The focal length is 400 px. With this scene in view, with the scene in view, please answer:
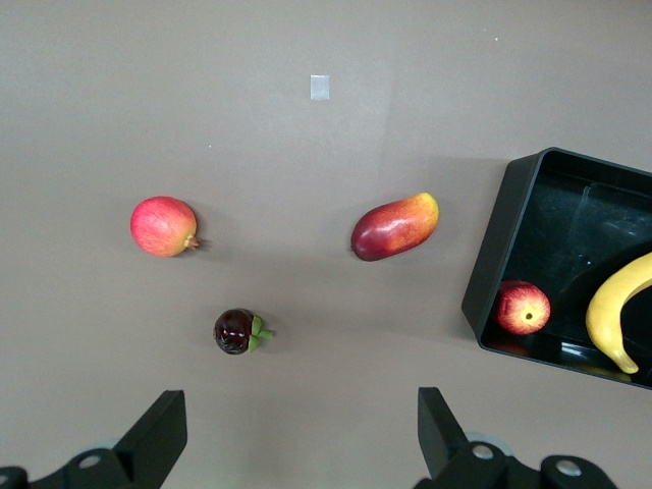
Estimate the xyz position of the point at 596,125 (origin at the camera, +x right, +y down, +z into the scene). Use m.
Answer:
(0.346, -0.160, 0.507)

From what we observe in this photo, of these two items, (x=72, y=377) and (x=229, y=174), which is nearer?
(x=229, y=174)

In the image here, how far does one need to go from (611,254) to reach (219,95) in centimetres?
57.1

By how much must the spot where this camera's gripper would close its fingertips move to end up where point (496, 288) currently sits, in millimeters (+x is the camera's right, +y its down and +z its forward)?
(204, -16, 290)

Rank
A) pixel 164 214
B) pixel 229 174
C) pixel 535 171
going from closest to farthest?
pixel 535 171
pixel 164 214
pixel 229 174

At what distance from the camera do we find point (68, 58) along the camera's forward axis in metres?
0.50

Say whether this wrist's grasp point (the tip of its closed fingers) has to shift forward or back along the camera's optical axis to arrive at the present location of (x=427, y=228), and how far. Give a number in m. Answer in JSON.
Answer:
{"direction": "forward", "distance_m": 0.324}

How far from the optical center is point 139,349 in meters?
0.58

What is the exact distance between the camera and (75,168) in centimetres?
52.9

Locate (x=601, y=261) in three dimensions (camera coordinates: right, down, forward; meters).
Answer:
(0.378, 0.017, 0.543)

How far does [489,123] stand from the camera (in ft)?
1.67

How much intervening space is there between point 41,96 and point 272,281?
0.39 m

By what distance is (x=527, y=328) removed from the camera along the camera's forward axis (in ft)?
1.63

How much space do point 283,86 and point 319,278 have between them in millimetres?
258

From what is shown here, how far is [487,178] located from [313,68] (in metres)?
0.27

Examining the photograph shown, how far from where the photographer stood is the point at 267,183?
20.78 inches

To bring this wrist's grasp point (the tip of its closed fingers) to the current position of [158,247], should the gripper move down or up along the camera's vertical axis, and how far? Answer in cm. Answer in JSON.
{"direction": "up", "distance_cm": 6.5}

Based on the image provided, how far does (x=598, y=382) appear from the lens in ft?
1.91

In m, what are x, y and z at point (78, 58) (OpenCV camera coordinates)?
(-0.321, -0.244, 0.501)

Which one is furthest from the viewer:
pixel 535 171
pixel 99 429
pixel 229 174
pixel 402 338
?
pixel 99 429

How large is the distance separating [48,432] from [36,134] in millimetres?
452

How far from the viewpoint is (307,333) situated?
57.0 cm

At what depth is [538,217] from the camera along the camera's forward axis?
532 mm

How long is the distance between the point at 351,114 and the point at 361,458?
1.680 ft

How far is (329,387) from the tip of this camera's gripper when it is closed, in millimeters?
447

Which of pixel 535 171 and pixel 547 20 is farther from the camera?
pixel 547 20
